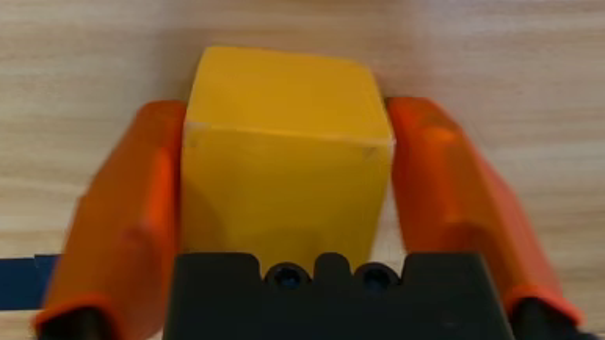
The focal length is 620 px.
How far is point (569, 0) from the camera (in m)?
0.136
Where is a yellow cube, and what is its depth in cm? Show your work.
Position in the image: (287, 143)
Edges: (182, 152), (389, 174)
Apparent size = √((389 − 182)² + (174 − 152)²) = 208 px
Actual size ≈ 3.9 cm
Depth = focal length × actual size ÷ apparent size = 620 × 3.9 ÷ 208 = 11.6 cm
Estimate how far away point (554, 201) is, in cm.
15.9
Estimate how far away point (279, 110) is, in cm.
11.9
